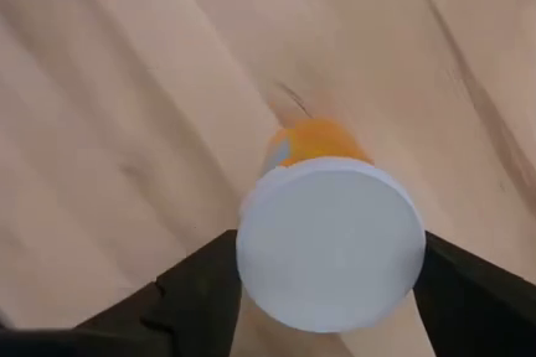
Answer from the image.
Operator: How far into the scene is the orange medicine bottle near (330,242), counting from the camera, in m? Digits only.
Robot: 0.093
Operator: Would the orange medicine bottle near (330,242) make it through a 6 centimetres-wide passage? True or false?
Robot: true
